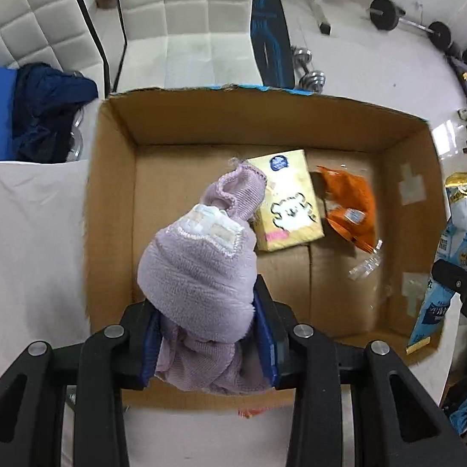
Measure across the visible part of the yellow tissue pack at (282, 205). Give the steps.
Physical span ~ 9.1 cm
Endpoints: (272, 155), (291, 245)
Span in the image = sqrt((291 - 272)**2 + (245 - 155)**2) = 92 px
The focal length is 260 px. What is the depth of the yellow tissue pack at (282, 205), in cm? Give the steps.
Depth = focal length * physical span / span in the image = 260 * 9.1 / 92 = 25.7 cm
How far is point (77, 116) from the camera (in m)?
0.631
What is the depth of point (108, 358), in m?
0.062
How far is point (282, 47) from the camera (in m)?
1.020
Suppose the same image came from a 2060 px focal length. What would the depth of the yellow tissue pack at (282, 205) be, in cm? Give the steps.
Depth = focal length * physical span / span in the image = 2060 * 9.1 / 92 = 203.8 cm
